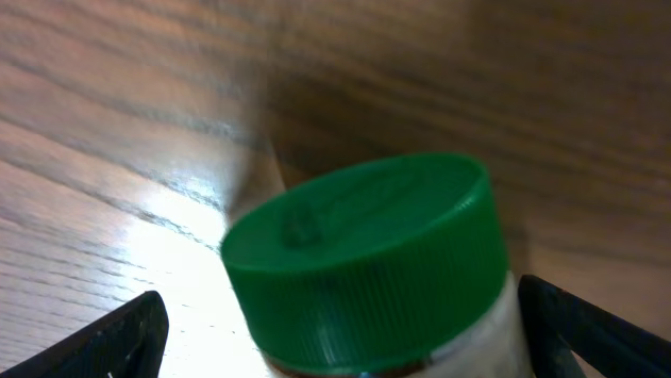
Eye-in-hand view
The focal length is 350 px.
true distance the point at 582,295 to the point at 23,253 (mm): 208
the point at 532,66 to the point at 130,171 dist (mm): 137
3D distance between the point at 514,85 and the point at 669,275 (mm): 98
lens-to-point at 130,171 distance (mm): 115
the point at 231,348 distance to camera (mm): 134
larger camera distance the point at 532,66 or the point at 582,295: point at 582,295
